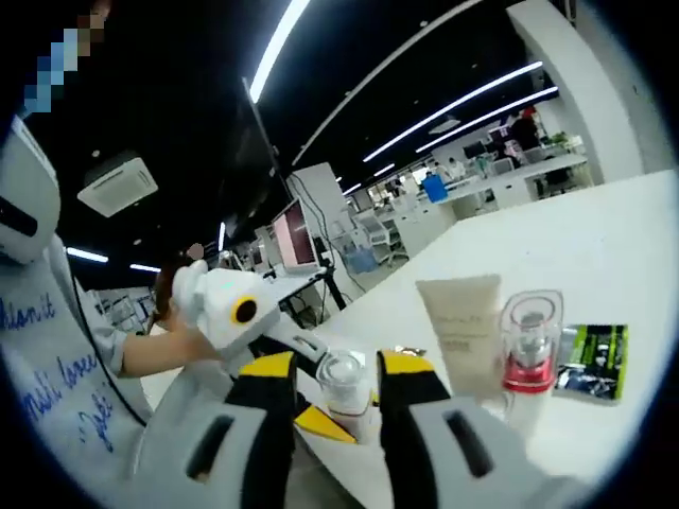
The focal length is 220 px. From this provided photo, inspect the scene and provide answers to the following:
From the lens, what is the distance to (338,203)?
4.67 m

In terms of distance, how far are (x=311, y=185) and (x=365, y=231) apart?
66.13 inches

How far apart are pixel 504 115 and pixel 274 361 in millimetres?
5728

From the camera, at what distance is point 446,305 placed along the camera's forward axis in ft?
0.41

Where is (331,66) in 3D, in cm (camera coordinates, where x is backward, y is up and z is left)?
(-196.3, 221.9, 7.7)

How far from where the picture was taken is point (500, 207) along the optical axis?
180.6 centimetres

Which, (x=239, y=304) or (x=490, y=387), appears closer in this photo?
(x=490, y=387)

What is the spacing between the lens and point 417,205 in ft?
9.79

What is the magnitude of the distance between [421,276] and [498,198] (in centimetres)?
190.3

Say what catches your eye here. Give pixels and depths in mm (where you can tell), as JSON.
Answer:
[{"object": "tube", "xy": [464, 327], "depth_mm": 115}, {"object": "green sachet", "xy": [594, 361]}, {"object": "clear cap", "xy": [342, 380]}]

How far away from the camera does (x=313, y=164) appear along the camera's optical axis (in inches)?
189.65

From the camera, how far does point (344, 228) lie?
4.22 metres

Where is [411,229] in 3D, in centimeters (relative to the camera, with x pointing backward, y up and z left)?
(-290.8, 31.2, -99.3)

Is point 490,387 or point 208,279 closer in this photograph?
point 490,387

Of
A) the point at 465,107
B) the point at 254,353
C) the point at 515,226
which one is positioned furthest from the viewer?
the point at 465,107

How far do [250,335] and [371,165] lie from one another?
553.2 cm

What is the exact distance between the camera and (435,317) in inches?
5.25

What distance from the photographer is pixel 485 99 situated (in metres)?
3.18
